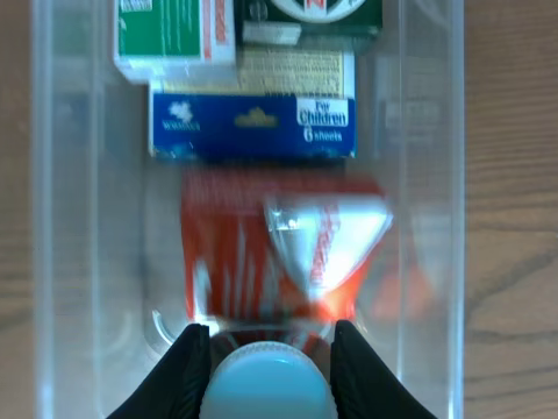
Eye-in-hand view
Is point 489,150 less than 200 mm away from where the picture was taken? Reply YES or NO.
NO

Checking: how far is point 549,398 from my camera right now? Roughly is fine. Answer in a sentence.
The depth is 240 mm.

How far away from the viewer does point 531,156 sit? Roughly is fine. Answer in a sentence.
I'd say 239 mm.

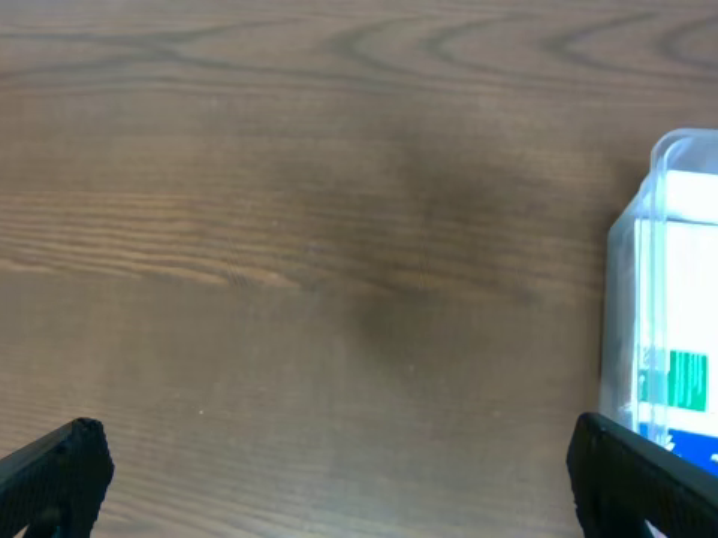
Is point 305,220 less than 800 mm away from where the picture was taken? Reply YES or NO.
YES

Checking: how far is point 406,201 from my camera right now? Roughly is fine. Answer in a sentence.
The depth is 409 mm.

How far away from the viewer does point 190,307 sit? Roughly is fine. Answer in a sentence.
I'd say 387 mm.

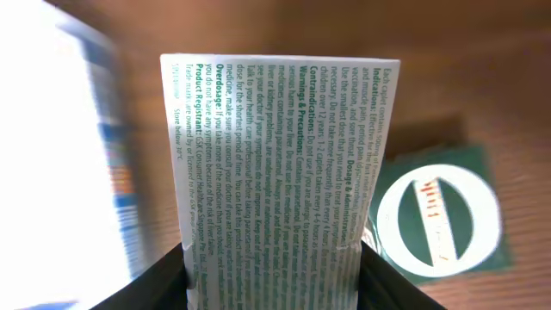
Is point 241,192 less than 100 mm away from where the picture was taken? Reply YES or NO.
YES

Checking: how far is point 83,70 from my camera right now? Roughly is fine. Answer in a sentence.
The depth is 165 mm.

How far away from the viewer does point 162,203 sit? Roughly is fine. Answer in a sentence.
I'd say 170 mm.

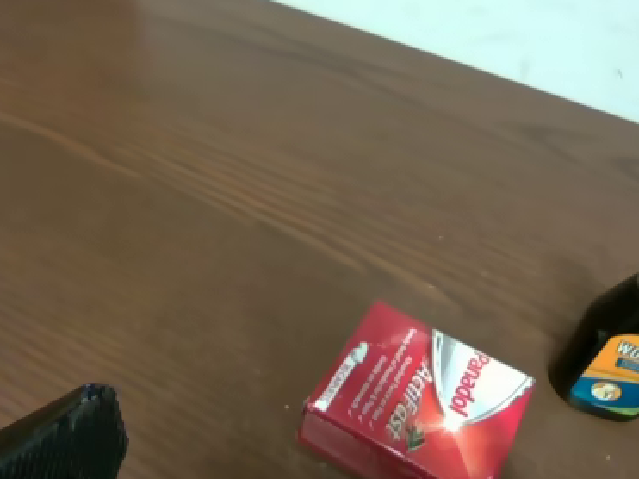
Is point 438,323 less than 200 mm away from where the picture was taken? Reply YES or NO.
NO

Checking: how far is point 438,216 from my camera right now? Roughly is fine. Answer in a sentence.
The depth is 393 mm.

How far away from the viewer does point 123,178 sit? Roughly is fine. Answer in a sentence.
I'd say 383 mm.

